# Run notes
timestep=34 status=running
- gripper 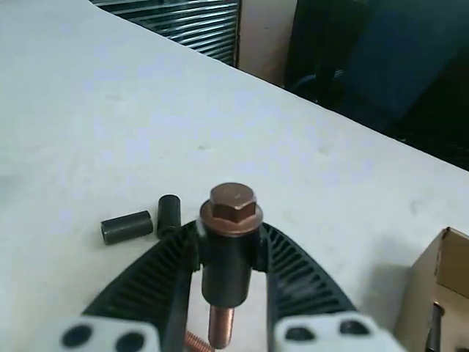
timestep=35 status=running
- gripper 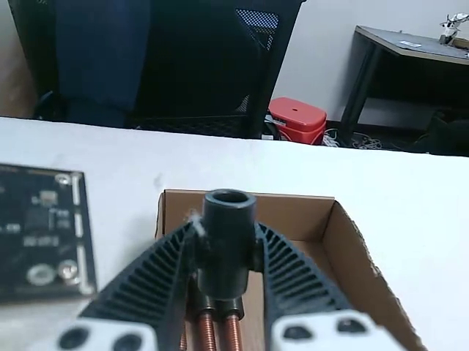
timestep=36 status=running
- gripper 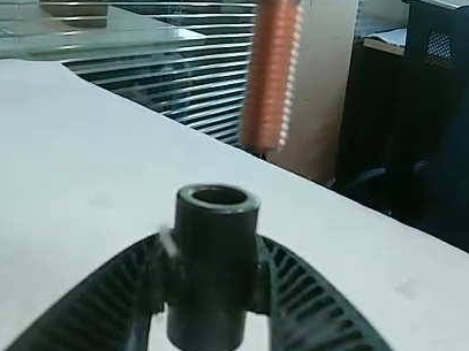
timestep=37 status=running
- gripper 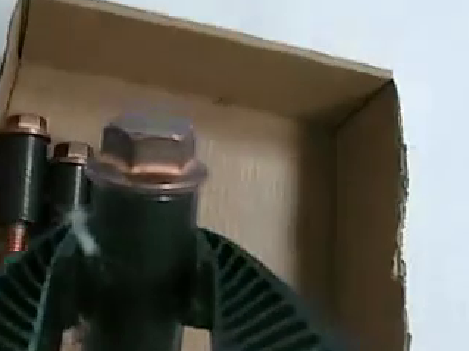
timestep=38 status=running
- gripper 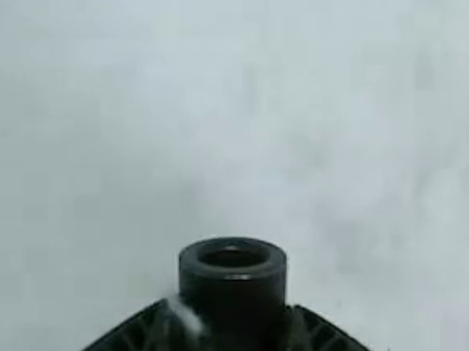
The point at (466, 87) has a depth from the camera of 5.2in.
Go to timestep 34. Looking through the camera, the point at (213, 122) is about 15.1in away.
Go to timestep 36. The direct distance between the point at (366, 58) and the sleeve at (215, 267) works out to 57.4in.
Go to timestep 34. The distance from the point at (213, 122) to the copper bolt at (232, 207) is 11.3in.
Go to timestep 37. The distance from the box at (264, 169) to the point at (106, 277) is 7.0in.
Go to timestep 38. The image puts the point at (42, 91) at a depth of 6.3in.
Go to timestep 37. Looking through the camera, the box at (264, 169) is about 11.5in away.
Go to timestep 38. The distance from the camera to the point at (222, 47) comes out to 5.7in.
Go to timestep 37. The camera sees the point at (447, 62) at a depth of 13.8in.
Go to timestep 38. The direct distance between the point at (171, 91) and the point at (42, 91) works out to 1.2in.
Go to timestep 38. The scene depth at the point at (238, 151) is 5.8in.
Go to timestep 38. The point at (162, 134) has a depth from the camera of 6.0in.
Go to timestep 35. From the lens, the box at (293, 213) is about 11.4in away.
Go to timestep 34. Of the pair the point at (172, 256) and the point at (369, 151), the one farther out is the point at (369, 151).
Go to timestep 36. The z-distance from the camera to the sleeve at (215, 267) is 5.0in.
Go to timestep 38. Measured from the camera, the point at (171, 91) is 5.9in away.
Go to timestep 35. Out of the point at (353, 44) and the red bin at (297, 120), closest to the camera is the red bin at (297, 120).
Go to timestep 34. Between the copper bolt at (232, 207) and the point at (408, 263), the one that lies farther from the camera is the point at (408, 263).
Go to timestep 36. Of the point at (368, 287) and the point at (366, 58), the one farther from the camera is the point at (366, 58).
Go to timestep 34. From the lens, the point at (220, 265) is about 4.7in away.
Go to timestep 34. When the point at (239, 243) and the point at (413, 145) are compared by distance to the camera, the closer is the point at (239, 243).
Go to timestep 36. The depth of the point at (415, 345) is 13.1in.
